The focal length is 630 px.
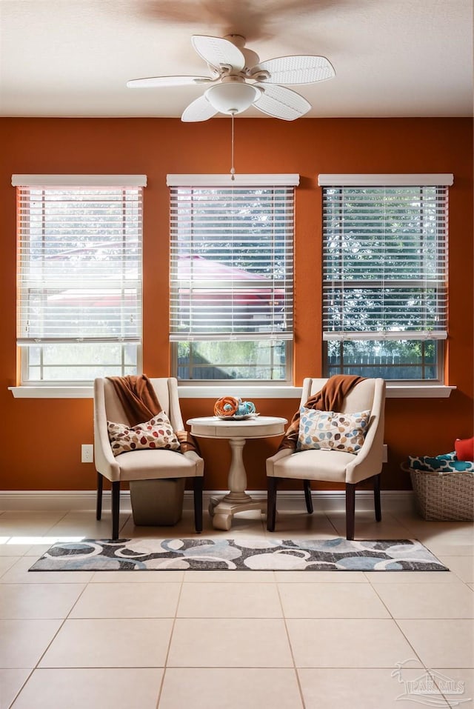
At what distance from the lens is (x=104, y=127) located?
4523 mm

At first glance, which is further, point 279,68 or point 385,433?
point 385,433

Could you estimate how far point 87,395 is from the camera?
4.48 metres

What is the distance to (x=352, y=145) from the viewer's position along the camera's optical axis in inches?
178

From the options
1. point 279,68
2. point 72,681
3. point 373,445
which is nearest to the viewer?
point 72,681

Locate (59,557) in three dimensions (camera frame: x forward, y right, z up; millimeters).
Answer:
(3348, -936, -1071)

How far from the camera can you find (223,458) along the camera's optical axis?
4512mm

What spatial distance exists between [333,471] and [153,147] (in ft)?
8.49

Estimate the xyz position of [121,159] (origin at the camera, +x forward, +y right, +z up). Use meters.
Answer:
(4.52, -0.83, 1.39)

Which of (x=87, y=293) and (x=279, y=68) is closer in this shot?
(x=279, y=68)

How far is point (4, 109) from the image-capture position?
4.39 metres

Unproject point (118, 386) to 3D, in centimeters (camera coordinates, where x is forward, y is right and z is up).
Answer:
(417, -78, -21)

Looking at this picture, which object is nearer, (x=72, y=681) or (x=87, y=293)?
(x=72, y=681)

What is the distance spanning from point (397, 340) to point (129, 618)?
2796mm

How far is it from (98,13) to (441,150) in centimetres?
258

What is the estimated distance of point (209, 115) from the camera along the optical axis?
3.54 metres

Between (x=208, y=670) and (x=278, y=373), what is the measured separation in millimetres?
2660

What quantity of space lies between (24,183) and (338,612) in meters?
3.49

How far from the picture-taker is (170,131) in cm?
453

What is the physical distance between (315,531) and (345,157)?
2.59m

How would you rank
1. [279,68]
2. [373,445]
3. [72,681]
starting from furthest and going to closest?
[373,445] → [279,68] → [72,681]

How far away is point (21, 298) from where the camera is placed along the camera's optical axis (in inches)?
178

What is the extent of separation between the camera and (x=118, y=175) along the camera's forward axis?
4.48m
